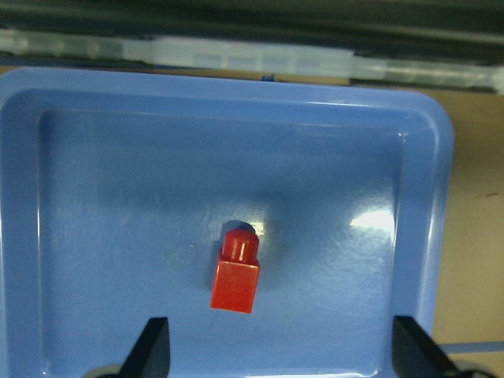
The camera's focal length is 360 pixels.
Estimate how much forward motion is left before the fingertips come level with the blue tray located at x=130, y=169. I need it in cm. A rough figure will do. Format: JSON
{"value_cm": 12}
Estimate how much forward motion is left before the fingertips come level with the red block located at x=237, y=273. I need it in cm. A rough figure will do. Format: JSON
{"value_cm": 10}
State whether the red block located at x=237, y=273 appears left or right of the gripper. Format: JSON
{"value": "left"}
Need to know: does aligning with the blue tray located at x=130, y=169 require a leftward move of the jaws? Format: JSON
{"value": true}
